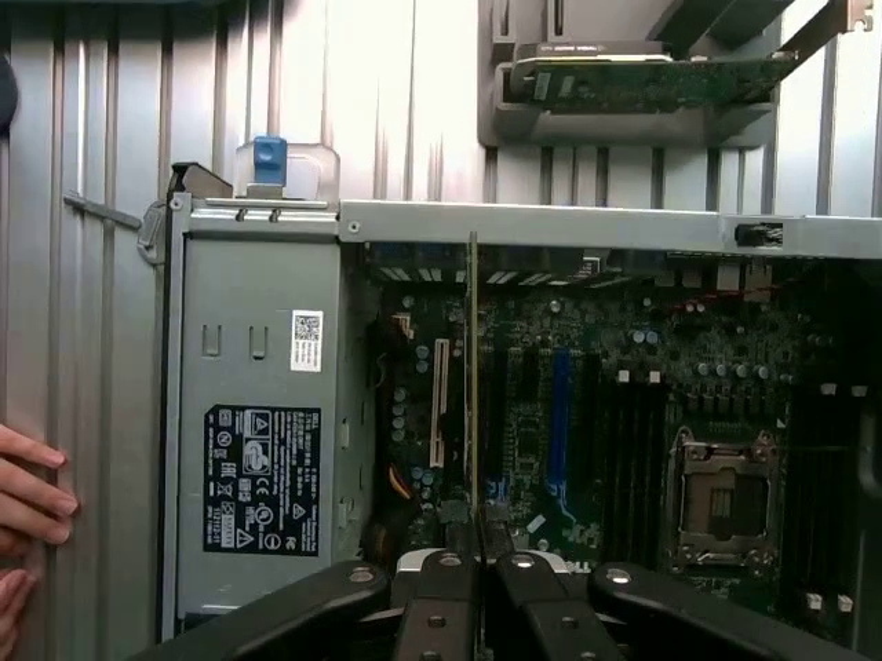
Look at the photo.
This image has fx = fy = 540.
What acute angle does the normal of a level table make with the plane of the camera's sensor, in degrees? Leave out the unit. 89
